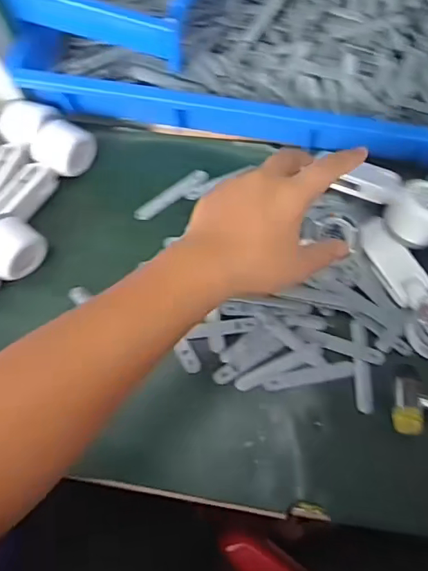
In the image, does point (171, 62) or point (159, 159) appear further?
point (159, 159)

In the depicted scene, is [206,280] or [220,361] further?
[220,361]

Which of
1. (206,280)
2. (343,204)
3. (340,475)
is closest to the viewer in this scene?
(206,280)

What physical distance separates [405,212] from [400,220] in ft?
0.039

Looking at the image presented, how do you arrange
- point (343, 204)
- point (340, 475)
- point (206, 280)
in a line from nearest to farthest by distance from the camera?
point (206, 280) → point (340, 475) → point (343, 204)

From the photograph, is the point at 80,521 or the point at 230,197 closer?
the point at 230,197

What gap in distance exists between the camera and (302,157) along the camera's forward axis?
0.424 m

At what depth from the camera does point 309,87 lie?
24.19 inches

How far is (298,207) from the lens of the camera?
378mm

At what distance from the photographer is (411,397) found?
48.4 cm

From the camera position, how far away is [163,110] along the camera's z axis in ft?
1.995

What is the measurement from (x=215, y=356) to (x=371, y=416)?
171 millimetres

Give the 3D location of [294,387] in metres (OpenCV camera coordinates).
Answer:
(0.084, 0.105, 0.545)

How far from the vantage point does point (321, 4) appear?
627mm

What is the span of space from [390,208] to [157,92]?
11.99 inches

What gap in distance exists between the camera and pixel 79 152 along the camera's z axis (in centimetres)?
62.7

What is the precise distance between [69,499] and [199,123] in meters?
0.449

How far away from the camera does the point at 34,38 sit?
2.039ft

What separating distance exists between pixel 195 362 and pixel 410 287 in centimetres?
24.3

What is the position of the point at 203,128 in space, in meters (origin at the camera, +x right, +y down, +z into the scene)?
(-0.013, -0.192, 0.618)

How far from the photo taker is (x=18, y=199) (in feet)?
1.958

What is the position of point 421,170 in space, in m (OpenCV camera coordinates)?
(0.248, -0.137, 0.593)

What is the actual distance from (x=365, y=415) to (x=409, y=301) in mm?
126
